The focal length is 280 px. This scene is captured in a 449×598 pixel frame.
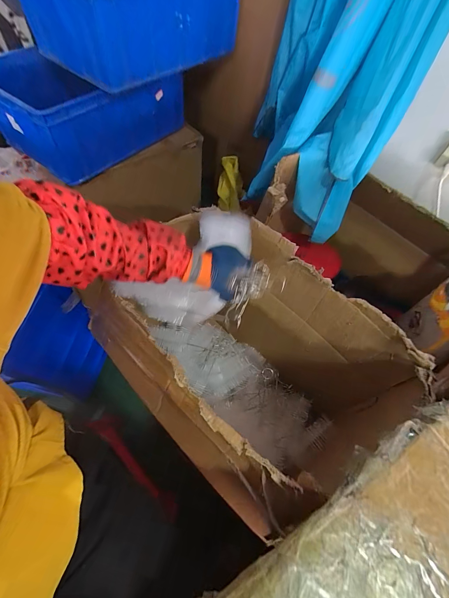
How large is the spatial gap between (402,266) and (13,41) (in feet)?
7.618

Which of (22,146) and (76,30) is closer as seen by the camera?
(76,30)

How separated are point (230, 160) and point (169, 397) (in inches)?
48.24

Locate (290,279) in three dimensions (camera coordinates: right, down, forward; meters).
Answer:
(0.160, -0.047, 0.677)

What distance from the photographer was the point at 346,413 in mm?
750

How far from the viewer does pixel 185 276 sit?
1.423 feet

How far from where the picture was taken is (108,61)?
2.647 ft

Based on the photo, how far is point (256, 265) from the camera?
42.9 cm

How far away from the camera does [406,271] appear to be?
1.052m

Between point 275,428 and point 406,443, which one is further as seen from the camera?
point 275,428

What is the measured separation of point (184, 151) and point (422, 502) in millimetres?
1283

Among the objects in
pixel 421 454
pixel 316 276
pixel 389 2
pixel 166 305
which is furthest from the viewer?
pixel 389 2

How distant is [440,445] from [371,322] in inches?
9.69

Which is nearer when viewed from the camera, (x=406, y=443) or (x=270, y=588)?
(x=270, y=588)

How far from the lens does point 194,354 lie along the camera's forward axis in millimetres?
862

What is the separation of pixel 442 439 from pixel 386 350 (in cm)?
22.7

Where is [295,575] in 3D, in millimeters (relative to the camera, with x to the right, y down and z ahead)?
(74, 288, 289)

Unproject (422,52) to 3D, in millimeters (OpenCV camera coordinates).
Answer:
(522, -649, 730)

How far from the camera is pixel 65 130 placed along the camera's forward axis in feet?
2.748

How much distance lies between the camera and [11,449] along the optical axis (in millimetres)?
275

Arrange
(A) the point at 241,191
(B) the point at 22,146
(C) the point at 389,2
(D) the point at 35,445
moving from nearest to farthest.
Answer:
(D) the point at 35,445
(C) the point at 389,2
(B) the point at 22,146
(A) the point at 241,191

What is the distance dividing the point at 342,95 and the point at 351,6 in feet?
0.590

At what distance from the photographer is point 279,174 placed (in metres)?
0.780
